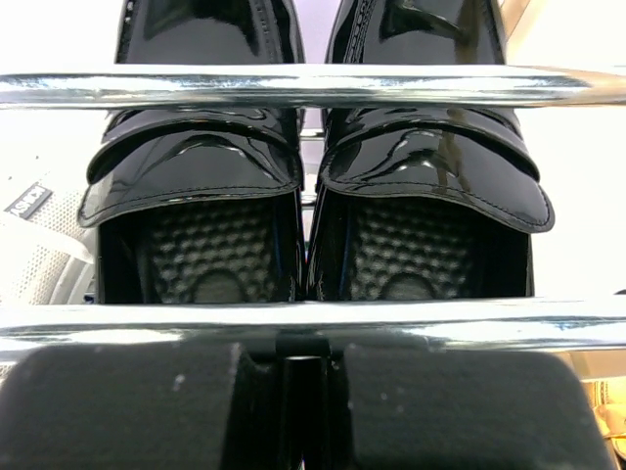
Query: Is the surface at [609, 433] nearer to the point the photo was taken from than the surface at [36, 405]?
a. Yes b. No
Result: b.
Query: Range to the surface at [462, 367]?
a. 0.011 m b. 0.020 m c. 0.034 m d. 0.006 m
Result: c.
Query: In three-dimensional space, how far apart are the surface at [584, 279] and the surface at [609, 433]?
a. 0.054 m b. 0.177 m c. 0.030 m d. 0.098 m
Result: b.
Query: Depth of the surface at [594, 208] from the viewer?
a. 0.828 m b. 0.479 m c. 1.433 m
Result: b.
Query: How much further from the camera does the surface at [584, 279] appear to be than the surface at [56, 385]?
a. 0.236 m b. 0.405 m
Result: b.
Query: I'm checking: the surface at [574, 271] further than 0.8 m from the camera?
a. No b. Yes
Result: a.
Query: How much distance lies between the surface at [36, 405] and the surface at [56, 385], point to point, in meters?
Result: 0.002 m
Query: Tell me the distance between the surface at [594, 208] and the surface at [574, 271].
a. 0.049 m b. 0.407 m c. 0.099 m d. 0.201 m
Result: c.
